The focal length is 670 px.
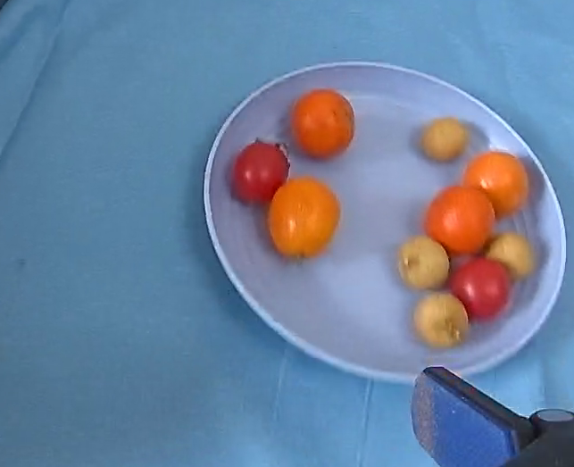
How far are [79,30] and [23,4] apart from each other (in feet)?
0.139

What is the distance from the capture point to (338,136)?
1.176ft

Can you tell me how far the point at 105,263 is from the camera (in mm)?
323

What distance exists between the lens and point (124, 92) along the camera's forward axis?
1.253 feet

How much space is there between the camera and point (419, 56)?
1.423 feet

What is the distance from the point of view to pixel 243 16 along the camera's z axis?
0.427 meters

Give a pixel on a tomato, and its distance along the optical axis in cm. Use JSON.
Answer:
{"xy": [261, 170], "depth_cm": 33.5}

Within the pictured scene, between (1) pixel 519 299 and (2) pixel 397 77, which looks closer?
(1) pixel 519 299

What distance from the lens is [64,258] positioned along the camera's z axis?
1.054ft

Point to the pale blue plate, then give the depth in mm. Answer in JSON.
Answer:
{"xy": [345, 339], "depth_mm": 315}

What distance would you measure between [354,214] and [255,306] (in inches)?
3.57

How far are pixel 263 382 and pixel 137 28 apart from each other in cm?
24.4

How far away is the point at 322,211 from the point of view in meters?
0.323

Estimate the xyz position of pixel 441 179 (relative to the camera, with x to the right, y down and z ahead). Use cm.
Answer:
(8.9, -3.0, 37.4)

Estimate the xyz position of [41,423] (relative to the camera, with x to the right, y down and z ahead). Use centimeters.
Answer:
(-10.9, 8.7, 27.7)

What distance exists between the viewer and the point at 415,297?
13.10 inches

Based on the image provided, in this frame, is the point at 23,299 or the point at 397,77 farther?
the point at 397,77

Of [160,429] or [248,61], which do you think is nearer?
[160,429]

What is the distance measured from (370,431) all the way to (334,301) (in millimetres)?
67
